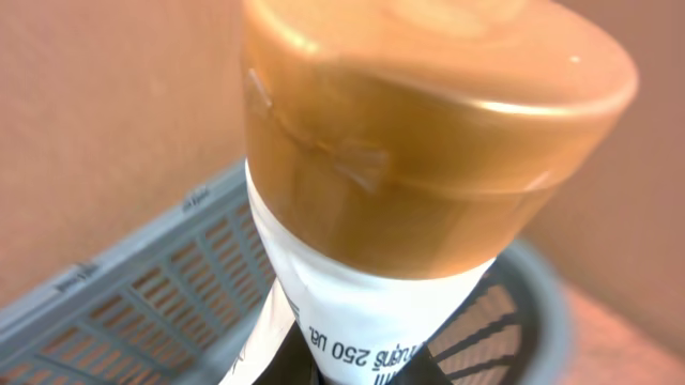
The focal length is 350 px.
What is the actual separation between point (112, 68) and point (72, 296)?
0.554 ft

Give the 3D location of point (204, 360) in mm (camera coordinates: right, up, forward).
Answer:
(-179, -216, 445)

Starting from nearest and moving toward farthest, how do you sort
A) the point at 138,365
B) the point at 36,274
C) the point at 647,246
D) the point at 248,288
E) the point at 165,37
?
the point at 165,37 < the point at 36,274 < the point at 138,365 < the point at 248,288 < the point at 647,246

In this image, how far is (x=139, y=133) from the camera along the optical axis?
0.299 metres

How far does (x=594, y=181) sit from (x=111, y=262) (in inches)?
22.33

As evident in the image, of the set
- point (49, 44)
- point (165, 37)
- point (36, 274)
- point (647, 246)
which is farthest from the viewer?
point (647, 246)

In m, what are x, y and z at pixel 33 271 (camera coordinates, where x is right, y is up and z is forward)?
(-0.268, -0.067, 0.297)

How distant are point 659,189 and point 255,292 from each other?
0.523m

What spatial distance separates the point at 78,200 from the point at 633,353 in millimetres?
716

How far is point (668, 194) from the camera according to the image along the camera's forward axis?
417 millimetres

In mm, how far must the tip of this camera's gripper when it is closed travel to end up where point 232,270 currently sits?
325

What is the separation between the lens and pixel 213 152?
14.42 inches

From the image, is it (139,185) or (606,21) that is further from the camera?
(606,21)

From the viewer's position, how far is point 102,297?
269mm

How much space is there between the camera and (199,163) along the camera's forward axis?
1.186 feet

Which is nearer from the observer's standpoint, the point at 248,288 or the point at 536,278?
the point at 536,278

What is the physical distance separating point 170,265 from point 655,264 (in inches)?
24.14

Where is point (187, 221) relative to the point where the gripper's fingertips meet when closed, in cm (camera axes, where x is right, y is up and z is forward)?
(-12.9, 1.0, 19.4)

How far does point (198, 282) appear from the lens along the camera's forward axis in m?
0.359

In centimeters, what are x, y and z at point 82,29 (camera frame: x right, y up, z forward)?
(-17.6, 11.1, 23.2)

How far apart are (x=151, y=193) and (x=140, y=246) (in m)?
0.087

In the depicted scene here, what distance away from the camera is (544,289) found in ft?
0.847

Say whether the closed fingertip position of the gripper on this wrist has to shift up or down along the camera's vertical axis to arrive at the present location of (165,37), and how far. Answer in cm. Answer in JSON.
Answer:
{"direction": "up", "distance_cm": 15.7}

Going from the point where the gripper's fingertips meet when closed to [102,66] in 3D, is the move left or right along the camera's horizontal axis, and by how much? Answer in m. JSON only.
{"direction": "left", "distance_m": 0.176}

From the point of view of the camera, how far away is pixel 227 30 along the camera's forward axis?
0.305 metres

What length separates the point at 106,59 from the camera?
251 mm

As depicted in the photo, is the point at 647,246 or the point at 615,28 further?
the point at 647,246
